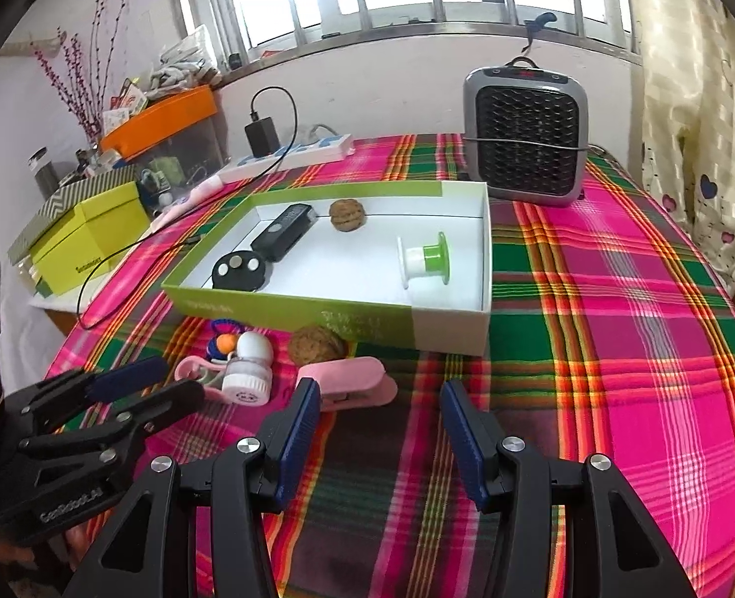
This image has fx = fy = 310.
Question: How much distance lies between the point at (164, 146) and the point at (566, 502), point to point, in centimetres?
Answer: roughly 70.5 centimeters

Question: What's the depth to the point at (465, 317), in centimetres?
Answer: roughly 13.6 centimeters

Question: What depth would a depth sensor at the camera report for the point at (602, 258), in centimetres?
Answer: roughly 18.8 centimeters

